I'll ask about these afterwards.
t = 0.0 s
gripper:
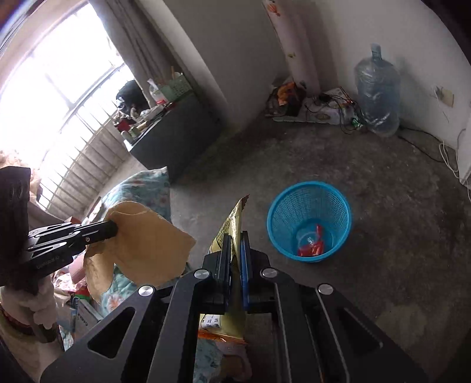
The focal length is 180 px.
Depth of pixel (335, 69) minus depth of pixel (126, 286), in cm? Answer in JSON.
{"value_cm": 55.2}
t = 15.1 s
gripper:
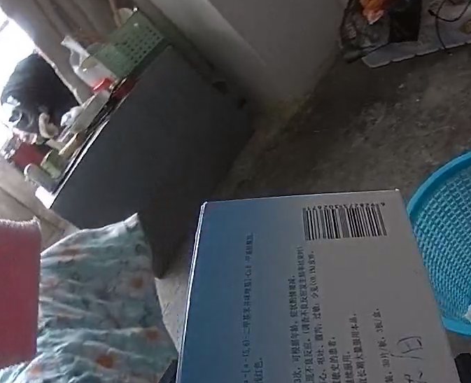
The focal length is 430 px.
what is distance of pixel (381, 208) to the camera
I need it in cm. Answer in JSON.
{"value_cm": 12.9}
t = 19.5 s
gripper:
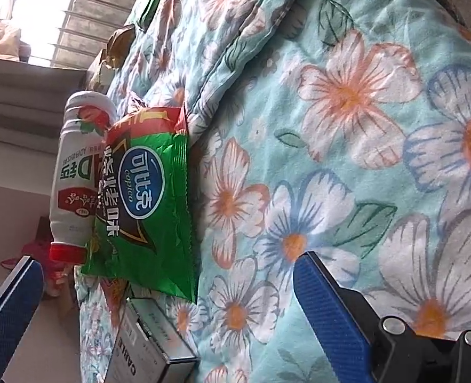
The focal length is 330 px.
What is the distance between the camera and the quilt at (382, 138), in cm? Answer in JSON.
{"value_cm": 12.3}
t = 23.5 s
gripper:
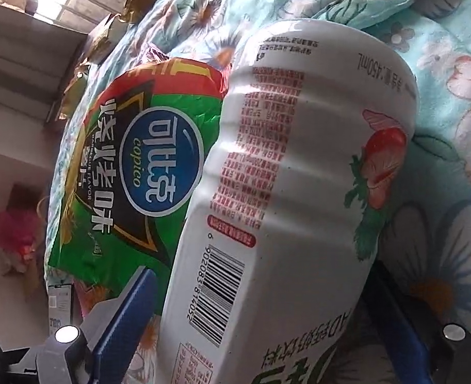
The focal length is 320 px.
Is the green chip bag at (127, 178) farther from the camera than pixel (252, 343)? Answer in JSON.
{"value": true}
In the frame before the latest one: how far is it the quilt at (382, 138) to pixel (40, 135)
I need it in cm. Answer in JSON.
{"value_cm": 163.0}
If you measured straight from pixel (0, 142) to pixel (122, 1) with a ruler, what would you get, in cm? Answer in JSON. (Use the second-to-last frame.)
{"value_cm": 137.6}
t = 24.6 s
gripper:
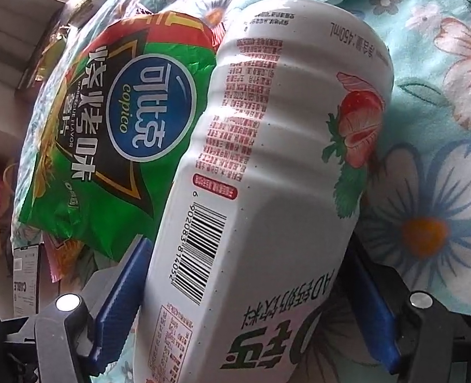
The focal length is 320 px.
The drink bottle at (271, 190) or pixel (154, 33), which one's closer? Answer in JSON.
{"value": "drink bottle at (271, 190)"}
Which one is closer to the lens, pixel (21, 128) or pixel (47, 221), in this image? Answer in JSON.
{"value": "pixel (47, 221)"}
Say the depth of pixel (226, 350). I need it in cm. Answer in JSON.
{"value_cm": 8.1}
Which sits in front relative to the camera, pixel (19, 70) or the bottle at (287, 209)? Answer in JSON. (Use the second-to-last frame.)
{"value": "bottle at (287, 209)"}
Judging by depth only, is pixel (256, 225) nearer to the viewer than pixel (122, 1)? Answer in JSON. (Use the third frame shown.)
{"value": true}
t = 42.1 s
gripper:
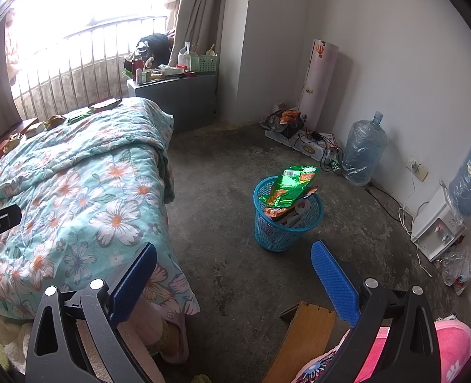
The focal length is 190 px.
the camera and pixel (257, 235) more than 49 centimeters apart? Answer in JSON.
{"value": true}
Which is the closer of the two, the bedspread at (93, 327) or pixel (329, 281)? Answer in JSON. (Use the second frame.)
{"value": "pixel (329, 281)"}
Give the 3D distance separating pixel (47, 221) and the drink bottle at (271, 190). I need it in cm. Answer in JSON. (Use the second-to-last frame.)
{"value_cm": 19.8}
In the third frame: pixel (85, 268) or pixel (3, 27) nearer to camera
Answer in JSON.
{"value": "pixel (85, 268)"}
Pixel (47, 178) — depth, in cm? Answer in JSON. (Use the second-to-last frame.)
{"value_cm": 19.4}
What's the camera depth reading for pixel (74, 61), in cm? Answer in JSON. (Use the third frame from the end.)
{"value_cm": 115.4}
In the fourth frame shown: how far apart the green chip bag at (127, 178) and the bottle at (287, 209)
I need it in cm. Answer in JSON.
{"value_cm": 12.1}
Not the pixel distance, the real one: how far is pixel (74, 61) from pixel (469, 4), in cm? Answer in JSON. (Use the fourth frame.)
{"value_cm": 141.3}
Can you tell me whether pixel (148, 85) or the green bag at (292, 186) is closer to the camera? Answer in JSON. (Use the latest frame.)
{"value": "green bag at (292, 186)"}
